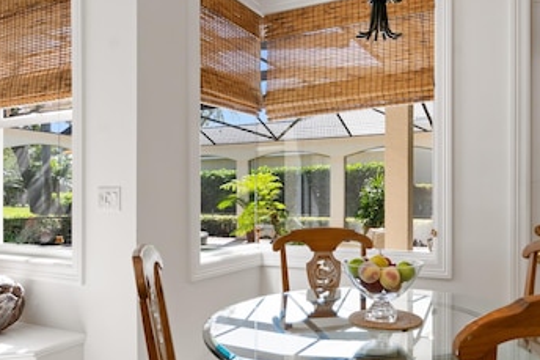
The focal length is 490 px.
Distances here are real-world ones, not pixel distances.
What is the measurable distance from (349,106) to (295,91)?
1.27ft

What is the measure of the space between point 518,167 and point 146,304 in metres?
1.92

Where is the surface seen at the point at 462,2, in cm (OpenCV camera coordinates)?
(102, -93, 255)

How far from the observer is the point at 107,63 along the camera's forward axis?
2417mm

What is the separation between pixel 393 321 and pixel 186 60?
1.70 meters

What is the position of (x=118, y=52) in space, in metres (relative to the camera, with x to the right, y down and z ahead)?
(-0.70, -0.59, 2.37)

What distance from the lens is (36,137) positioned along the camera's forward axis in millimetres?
2999

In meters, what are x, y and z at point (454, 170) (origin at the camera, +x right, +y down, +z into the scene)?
(0.98, -0.05, 2.53)

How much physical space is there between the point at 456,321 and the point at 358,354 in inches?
19.6

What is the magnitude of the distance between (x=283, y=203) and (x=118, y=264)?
1260mm

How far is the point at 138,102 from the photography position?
7.58 feet

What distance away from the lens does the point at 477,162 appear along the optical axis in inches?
97.6

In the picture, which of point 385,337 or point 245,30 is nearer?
point 385,337

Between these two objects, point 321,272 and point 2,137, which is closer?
point 321,272

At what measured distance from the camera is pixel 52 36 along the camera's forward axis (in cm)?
268

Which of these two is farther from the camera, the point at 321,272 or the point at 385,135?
the point at 385,135

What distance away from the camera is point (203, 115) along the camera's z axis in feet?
9.73

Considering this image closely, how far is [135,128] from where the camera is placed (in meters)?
2.30

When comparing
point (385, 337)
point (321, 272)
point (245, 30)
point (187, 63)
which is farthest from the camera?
point (245, 30)

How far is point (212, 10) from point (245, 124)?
29.7 inches

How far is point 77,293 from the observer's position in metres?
2.51

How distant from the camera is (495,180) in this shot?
2430mm

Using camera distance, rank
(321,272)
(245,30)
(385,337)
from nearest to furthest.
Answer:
(385,337) < (321,272) < (245,30)
